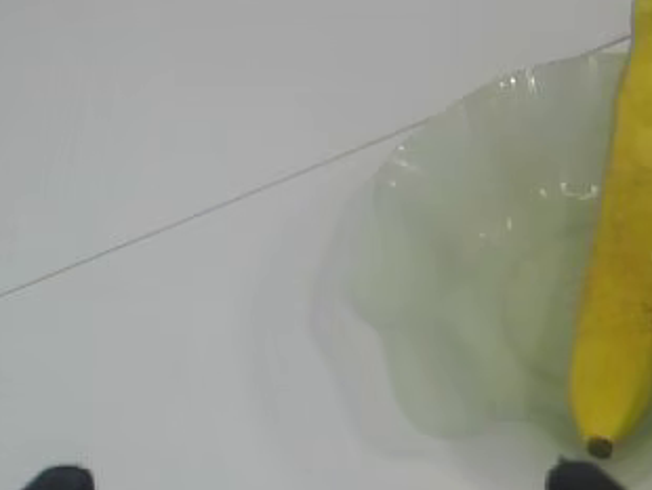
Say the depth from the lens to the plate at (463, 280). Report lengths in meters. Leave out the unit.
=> 0.504
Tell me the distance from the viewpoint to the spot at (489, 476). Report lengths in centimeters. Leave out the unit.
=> 45.2
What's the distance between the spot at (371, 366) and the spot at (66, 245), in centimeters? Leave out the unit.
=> 21.1
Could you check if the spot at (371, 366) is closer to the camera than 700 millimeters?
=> yep
